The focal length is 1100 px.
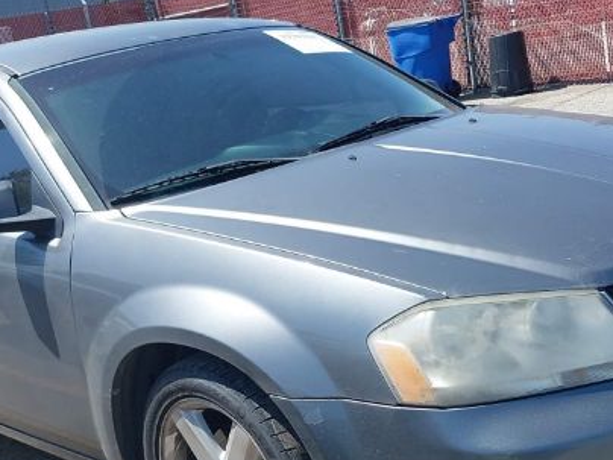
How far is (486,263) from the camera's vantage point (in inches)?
103

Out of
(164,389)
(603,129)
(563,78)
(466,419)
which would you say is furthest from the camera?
(563,78)

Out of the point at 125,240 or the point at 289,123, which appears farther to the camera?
the point at 289,123

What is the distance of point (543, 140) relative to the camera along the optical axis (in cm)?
351

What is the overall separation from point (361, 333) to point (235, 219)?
64 cm

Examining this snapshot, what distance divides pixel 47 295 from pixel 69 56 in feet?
3.32

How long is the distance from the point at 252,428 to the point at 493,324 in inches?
27.4

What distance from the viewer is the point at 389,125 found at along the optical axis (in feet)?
12.9

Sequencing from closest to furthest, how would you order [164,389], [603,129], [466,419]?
[466,419]
[164,389]
[603,129]

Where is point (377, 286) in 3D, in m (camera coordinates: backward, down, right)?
(-2.62, 0.13, 0.17)

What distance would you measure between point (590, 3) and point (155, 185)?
38.2 ft

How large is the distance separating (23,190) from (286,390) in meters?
1.39

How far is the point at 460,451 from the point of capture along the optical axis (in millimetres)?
2450

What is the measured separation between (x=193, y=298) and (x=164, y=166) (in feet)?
2.40

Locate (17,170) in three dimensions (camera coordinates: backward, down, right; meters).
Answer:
(-3.68, -0.20, -0.96)

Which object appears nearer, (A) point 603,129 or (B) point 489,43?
(A) point 603,129

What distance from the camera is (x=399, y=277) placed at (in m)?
2.62

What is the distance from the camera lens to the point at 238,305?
2829mm

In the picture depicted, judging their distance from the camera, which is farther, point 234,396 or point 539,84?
point 539,84

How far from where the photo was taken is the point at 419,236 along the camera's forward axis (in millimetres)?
2767

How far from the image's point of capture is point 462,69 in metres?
15.6

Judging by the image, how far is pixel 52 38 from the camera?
14.1 ft

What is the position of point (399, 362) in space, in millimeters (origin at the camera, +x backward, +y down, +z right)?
(-2535, 305, 215)
